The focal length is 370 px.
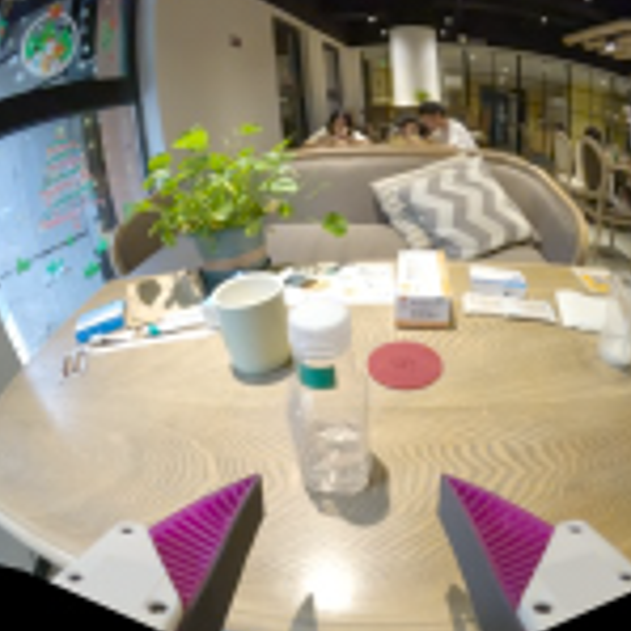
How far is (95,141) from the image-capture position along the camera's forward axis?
1405mm

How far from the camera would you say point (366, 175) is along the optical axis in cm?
148.7

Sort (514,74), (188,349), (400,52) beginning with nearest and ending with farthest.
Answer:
(188,349) < (400,52) < (514,74)

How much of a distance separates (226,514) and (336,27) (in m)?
6.057

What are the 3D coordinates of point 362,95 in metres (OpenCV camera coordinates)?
(0.695, -3.785, 5.489)

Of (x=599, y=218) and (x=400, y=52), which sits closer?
(x=599, y=218)

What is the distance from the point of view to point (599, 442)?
0.275 metres

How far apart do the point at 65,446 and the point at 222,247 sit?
402 mm

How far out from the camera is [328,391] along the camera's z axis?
241mm

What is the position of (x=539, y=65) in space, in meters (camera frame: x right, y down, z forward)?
(3.535, -4.304, 4.171)

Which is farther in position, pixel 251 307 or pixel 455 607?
pixel 251 307

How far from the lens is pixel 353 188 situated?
4.979 feet

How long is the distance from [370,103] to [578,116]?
3646 millimetres

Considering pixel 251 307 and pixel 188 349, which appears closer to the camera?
pixel 251 307

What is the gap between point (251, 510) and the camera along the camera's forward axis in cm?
13.4

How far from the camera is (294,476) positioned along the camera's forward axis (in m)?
0.311

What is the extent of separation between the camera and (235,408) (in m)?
0.396

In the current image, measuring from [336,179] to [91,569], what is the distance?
1599 mm

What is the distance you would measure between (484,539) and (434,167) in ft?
4.900

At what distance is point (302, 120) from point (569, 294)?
4.578 m

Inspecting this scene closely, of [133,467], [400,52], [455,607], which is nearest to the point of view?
[455,607]

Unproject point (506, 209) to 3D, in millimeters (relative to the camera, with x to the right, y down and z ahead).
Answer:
(684, -401, 1189)

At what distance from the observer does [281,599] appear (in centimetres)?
20.9
